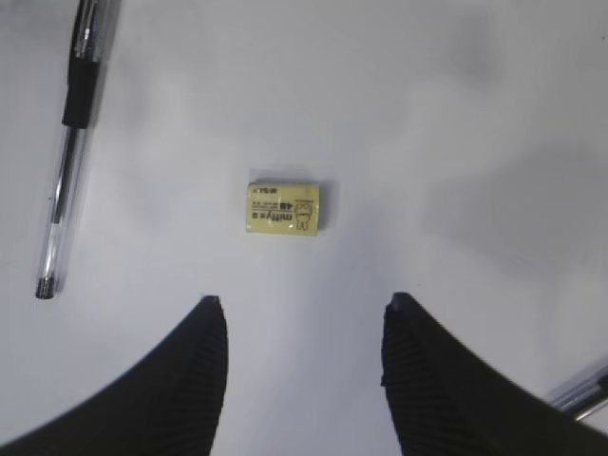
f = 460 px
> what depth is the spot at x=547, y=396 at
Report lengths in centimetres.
22.4 cm
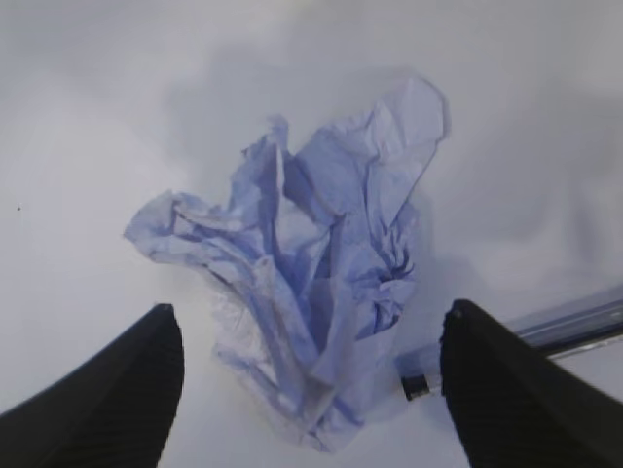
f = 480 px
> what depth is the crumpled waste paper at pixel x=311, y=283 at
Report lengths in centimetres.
12.5 cm
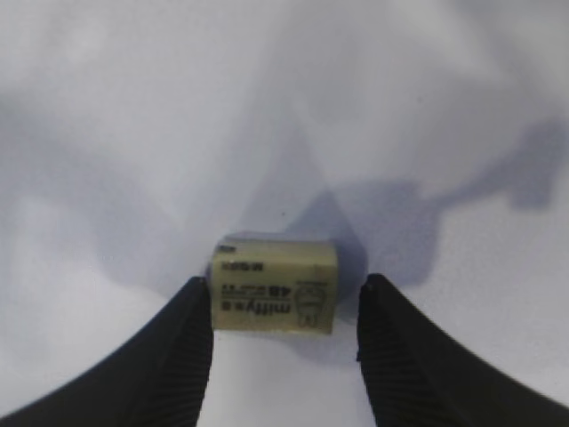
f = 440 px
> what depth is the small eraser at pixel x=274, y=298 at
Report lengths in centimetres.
11.2 cm
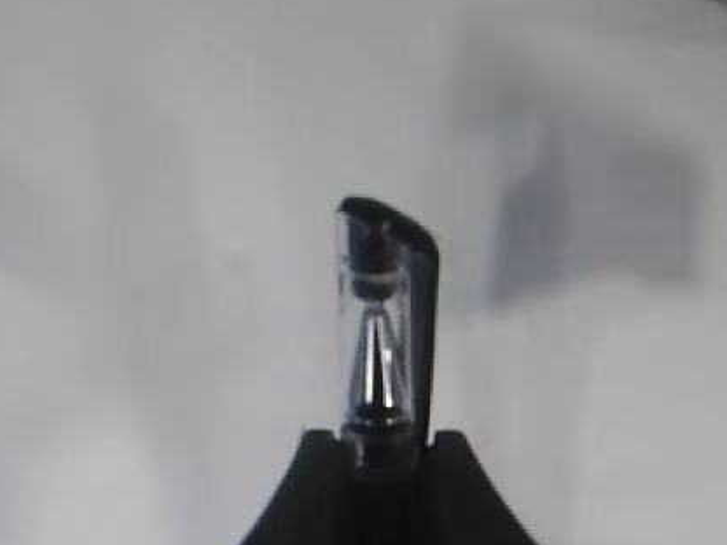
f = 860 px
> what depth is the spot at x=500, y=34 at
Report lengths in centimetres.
15.6 cm
